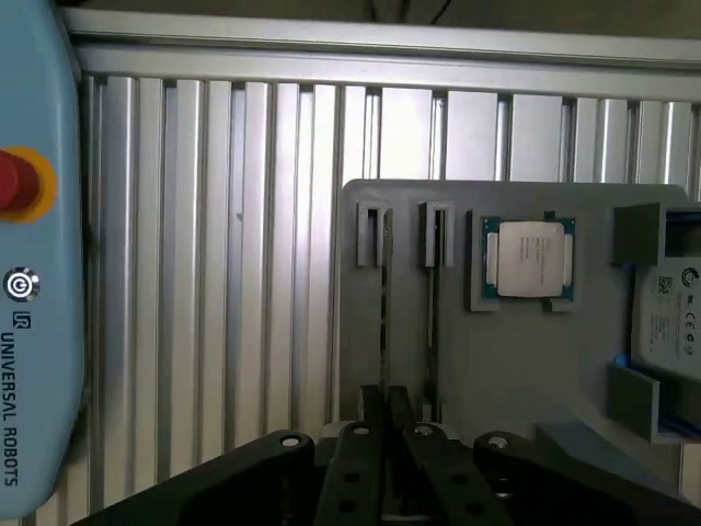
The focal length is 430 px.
A gripper closing on the square silver processor chip needs an opening of about 1.5 inches.
From where the picture was taken, the square silver processor chip is about 9.5 inches away.
